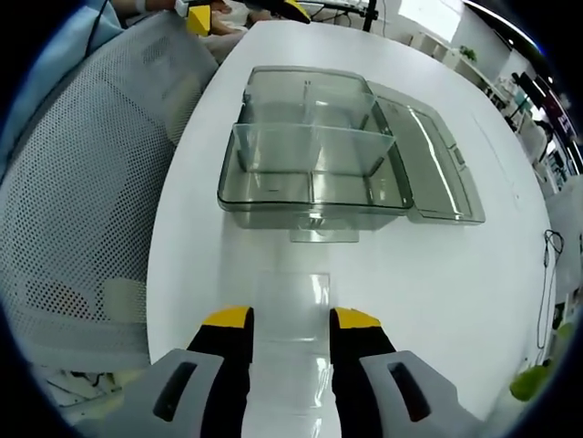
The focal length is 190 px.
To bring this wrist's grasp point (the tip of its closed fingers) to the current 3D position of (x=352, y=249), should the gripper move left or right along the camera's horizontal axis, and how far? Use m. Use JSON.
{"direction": "right", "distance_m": 0.041}

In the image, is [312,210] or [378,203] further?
[378,203]

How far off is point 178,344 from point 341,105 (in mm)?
276

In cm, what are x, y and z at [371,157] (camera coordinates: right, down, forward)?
(6.1, -5.1, 13.5)

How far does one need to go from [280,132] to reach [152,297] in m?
0.159

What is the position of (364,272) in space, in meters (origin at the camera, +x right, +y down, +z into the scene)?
(0.054, 0.037, 0.132)

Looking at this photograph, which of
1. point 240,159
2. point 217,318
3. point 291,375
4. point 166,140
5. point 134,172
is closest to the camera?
point 217,318

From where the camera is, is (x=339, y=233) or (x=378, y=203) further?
(x=378, y=203)

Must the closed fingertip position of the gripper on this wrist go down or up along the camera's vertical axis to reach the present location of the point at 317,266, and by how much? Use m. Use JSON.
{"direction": "up", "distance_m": 0.031}

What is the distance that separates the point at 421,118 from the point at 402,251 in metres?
0.163

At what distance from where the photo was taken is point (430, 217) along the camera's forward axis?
106 millimetres

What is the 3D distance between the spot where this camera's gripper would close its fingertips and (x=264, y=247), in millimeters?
51

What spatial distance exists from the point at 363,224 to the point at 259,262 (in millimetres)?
77

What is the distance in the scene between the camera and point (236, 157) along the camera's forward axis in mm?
124

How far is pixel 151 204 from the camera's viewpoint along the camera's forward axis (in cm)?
17.8

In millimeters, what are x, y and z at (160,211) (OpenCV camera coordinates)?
(-116, -10, 142)

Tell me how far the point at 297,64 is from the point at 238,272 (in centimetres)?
31.4

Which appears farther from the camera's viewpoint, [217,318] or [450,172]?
[450,172]

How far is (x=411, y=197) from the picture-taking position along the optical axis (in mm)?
103

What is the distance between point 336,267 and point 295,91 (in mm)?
184

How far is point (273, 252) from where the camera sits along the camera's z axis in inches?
5.32

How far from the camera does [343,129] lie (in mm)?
110

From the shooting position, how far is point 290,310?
12.2 cm

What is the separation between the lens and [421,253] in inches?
5.44

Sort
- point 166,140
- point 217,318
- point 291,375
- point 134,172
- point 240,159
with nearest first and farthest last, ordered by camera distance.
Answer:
1. point 217,318
2. point 291,375
3. point 240,159
4. point 134,172
5. point 166,140

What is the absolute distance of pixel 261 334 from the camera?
115 millimetres

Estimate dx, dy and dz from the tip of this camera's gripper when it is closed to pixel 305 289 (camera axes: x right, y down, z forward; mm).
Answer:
(5, -16, 2)
